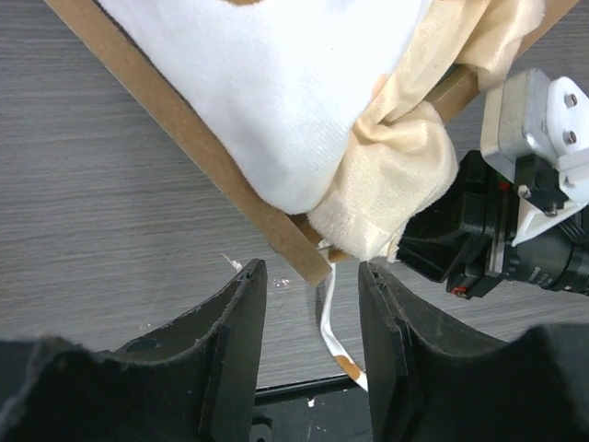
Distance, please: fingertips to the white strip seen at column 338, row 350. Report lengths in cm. 19.3 cm
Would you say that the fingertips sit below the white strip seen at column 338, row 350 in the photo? no
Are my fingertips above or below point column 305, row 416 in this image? above
